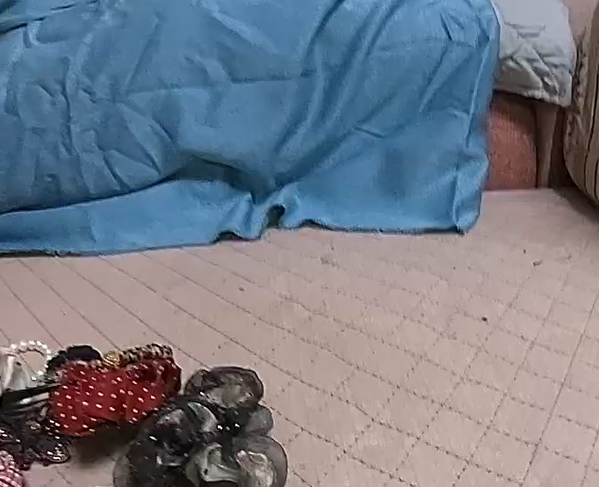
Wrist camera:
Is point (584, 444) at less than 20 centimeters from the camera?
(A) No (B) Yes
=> (A)
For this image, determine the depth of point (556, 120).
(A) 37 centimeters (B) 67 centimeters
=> (B)
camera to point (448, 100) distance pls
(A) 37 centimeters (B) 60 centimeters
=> (B)
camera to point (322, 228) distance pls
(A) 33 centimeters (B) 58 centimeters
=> (B)
